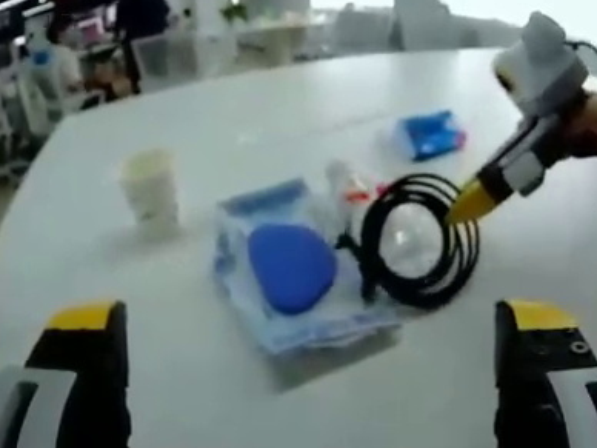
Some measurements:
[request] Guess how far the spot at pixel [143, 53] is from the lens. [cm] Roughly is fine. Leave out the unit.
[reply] 164
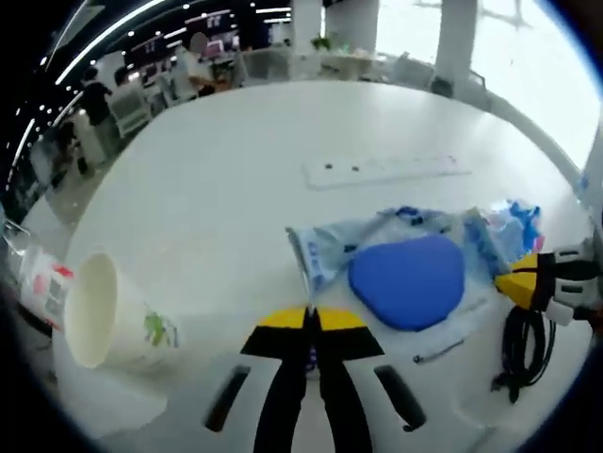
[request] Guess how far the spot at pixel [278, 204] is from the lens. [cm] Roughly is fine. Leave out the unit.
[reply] 19
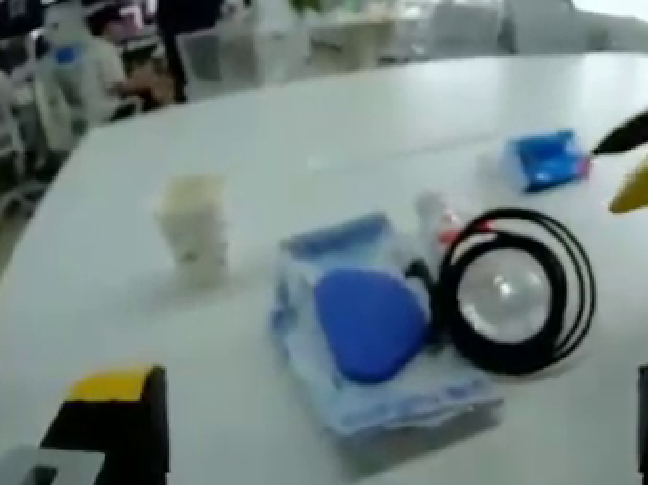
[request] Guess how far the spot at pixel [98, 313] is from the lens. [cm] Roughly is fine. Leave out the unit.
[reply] 33
